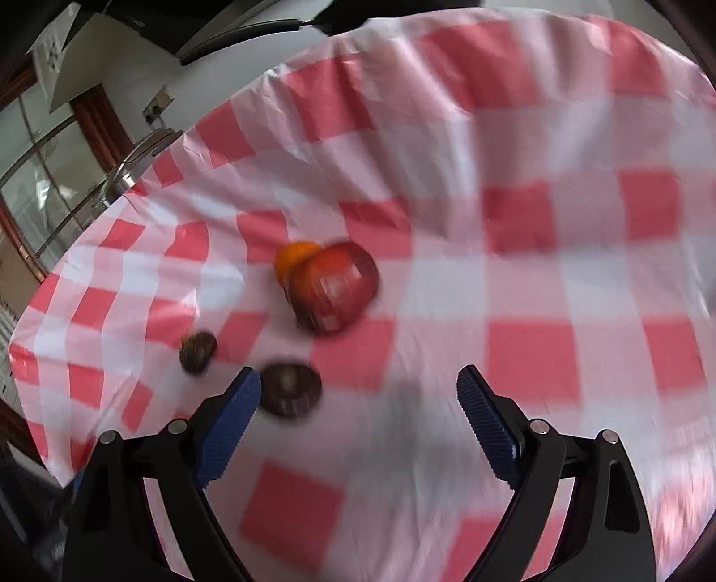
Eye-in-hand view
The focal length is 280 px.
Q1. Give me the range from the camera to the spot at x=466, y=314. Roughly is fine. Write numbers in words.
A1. sixteen centimetres

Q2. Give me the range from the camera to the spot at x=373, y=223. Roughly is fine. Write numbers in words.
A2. twenty-two centimetres

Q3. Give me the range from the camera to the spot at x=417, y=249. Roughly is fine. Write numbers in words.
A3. twenty-one centimetres

